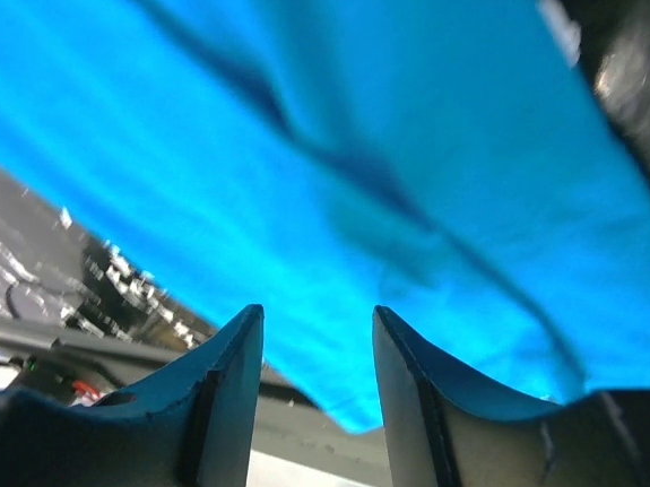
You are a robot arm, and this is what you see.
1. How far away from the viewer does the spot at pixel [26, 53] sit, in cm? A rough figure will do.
Maybe 15 centimetres.
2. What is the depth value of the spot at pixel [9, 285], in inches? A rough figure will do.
Close to 14 inches.
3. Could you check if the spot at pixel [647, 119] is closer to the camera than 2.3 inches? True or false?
false
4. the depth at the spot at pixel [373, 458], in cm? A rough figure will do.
Somewhere near 31 centimetres.
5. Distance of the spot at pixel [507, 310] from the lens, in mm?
Approximately 151 millimetres.
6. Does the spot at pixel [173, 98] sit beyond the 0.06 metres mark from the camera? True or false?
true
